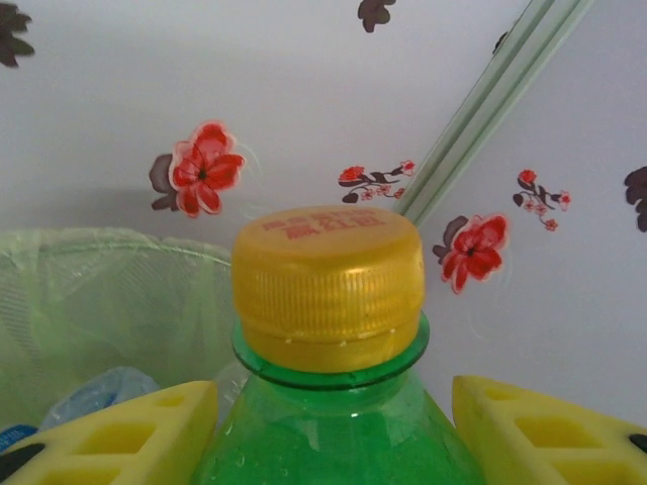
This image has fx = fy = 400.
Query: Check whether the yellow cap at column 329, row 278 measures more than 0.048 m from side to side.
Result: nope
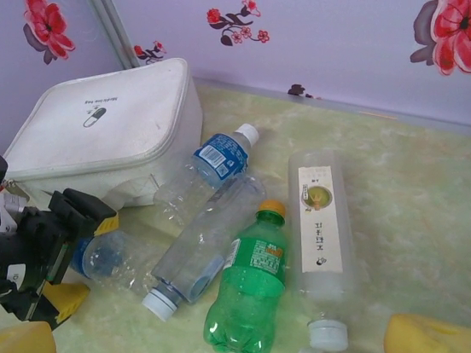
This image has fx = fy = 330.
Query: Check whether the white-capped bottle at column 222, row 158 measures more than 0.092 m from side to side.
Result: nope
